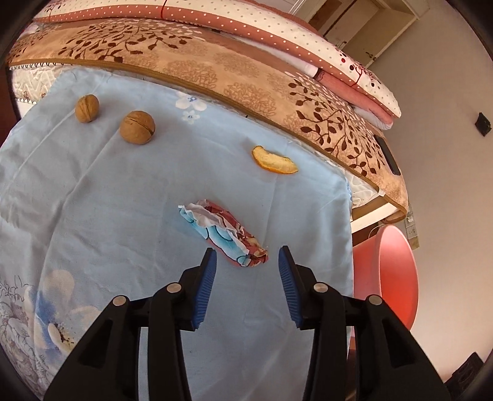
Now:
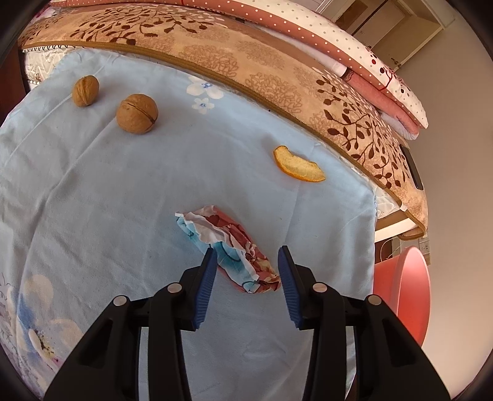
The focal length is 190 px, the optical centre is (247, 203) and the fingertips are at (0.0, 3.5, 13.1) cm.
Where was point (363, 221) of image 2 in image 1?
[337, 204]
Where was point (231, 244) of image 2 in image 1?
[224, 225]
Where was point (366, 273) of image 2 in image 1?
[345, 248]
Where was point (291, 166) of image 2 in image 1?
[268, 162]
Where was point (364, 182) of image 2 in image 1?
[336, 171]
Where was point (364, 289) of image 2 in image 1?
[345, 263]
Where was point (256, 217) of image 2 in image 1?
[242, 204]
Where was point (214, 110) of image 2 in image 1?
[200, 120]
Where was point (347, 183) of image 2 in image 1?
[319, 172]
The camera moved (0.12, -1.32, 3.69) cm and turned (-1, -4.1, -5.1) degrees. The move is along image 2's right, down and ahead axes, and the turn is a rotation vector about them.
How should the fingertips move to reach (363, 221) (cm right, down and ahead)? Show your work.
Same point in image 1: (337, 204)
Lens distortion: too large to triangulate
Depth by eye ≈ 21.7 cm
Right of the camera ≈ 15.3 cm
Down from the camera ≈ 2.3 cm
From the fingertips = (right, down, depth) - fingertips = (15.3, 2.3, 21.7) - (0.0, 3.5, 13.1) = (15.3, -1.2, 8.6) cm
If I closed now, would that point be between the fingertips? no
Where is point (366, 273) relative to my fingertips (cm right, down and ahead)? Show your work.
Same point in image 1: (345, 248)
Lens distortion: too large to triangulate
Depth by eye ≈ 18.4 cm
Right of the camera ≈ 14.3 cm
Down from the camera ≈ 8.3 cm
From the fingertips = (right, down, depth) - fingertips = (14.3, 8.3, 18.4) - (0.0, 3.5, 13.1) = (14.3, 4.8, 5.3) cm
If I closed now, would that point be between the fingertips? no
